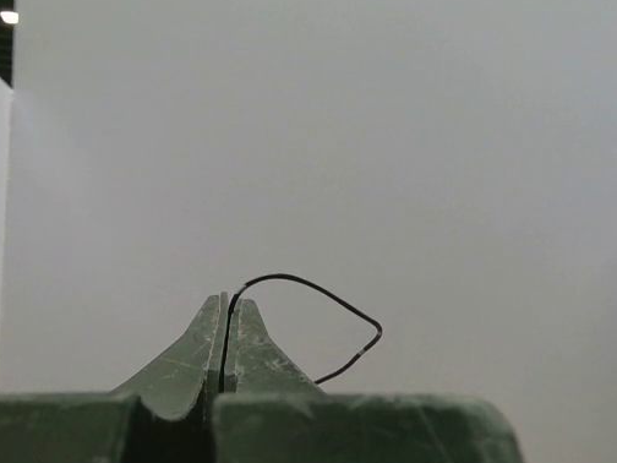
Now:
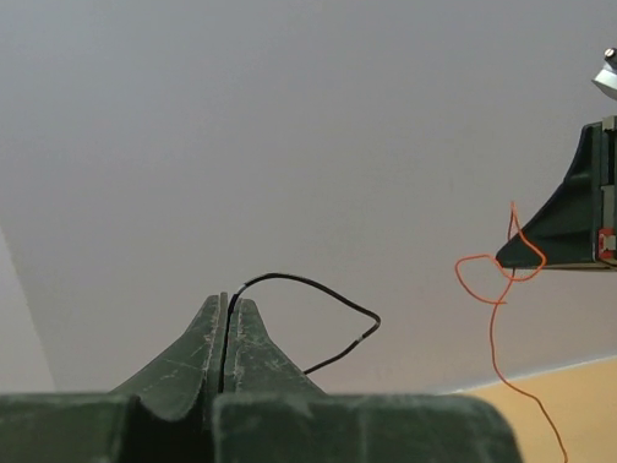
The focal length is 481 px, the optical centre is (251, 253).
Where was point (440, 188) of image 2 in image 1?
out of view
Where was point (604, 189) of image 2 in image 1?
out of view
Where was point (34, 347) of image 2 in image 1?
out of view
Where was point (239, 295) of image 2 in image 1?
on the gripper
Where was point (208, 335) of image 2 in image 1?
on the gripper
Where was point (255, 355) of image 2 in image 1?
on the gripper
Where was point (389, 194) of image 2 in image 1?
out of view
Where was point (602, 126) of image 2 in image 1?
out of view
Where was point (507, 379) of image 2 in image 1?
out of view
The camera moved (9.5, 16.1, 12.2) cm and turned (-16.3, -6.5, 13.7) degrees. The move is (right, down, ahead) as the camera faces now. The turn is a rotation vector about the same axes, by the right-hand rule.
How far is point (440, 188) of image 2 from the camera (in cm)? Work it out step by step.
Same point in image 1: out of view, so can't triangulate
Depth: about 69.0 cm
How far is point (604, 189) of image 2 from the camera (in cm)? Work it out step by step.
Same point in image 1: out of view, so can't triangulate
Depth: about 31.0 cm
